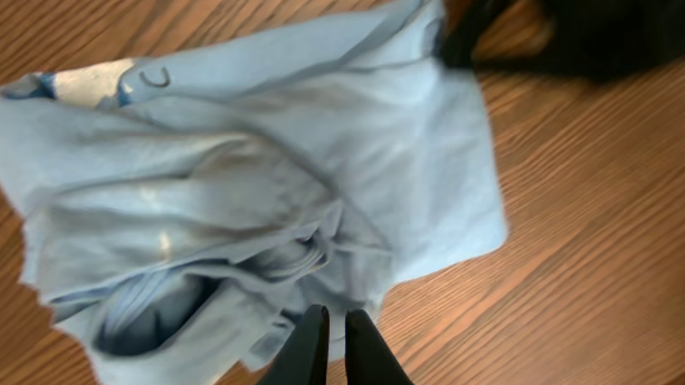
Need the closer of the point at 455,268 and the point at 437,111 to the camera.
The point at 437,111.
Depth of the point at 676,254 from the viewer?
279 millimeters.
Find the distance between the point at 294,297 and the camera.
233 millimeters.
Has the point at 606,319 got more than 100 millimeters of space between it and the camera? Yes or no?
Yes.
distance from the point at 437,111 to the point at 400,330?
164 millimeters.
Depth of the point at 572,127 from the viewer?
245 millimeters.
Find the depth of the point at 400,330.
275 millimeters.
